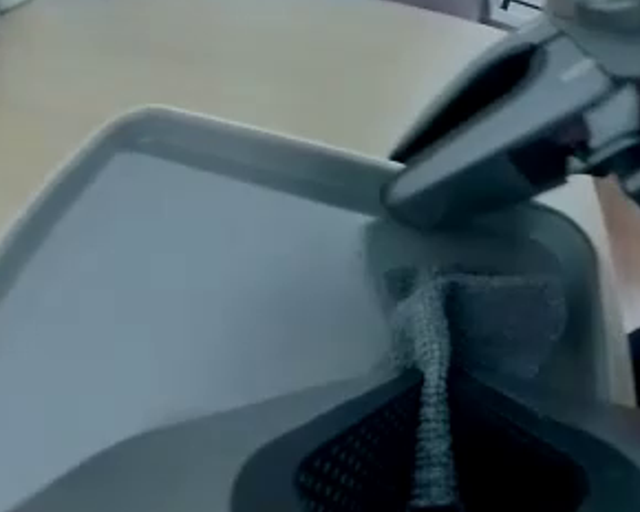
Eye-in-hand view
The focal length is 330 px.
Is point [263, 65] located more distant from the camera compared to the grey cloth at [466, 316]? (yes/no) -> yes
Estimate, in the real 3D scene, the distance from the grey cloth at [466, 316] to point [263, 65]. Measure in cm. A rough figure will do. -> 25
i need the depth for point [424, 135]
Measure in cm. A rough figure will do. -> 15
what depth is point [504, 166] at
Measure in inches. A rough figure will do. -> 4
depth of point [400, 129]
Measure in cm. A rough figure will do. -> 21
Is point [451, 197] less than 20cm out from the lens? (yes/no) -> yes
